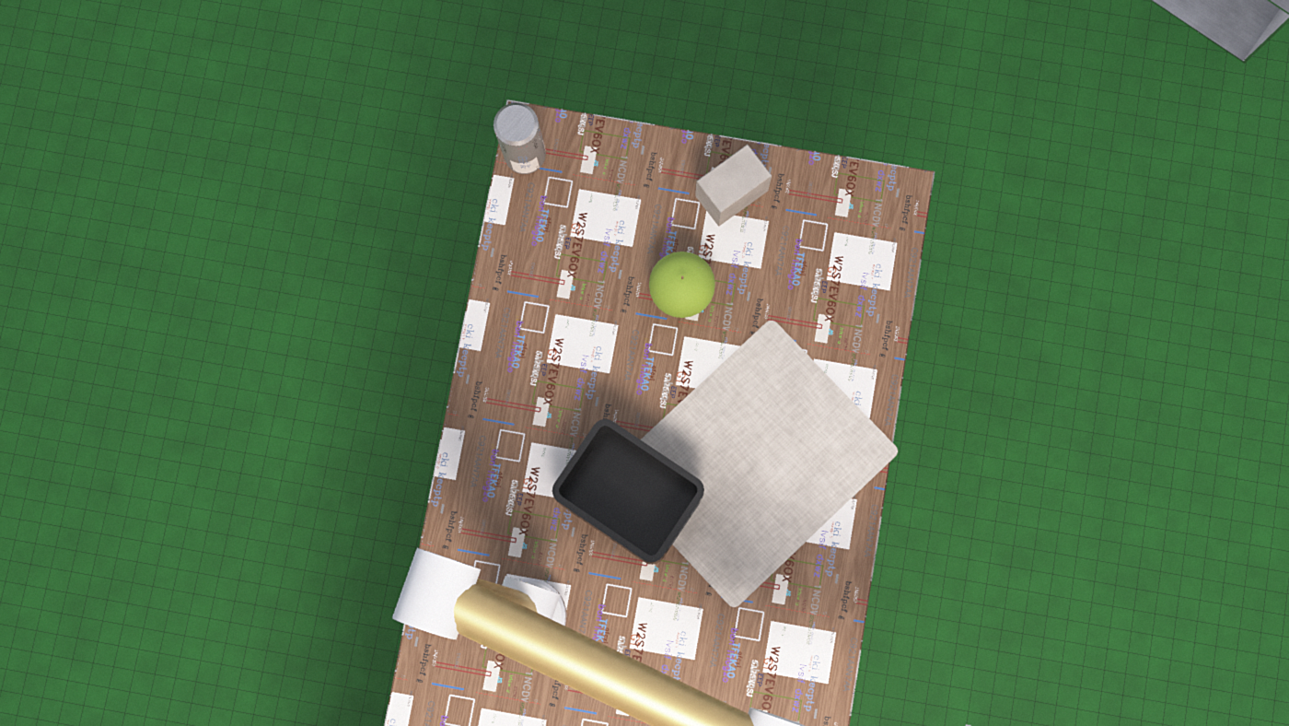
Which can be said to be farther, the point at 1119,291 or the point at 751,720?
the point at 1119,291

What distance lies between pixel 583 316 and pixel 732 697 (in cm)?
50.0

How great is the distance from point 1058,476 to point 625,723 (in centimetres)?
106.9

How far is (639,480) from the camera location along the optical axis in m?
1.993

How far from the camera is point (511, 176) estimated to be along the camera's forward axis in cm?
205.9

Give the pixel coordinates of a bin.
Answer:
[628,491]

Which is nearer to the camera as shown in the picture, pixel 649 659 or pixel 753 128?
pixel 649 659

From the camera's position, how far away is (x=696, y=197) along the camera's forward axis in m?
2.050

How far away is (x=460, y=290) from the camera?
277.4 cm

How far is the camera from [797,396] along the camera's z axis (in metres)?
2.009

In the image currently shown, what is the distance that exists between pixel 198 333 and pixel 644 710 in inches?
57.22

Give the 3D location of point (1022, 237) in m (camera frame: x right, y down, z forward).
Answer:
(0.644, -0.214, 2.776)

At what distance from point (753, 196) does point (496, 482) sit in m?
0.475

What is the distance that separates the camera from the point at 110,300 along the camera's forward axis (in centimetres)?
277.9

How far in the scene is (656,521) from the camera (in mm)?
1985

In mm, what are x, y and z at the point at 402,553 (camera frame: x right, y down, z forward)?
(-402, 316, 2707)

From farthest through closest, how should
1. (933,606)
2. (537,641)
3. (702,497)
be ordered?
(933,606) → (702,497) → (537,641)

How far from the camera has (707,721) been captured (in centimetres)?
159.2
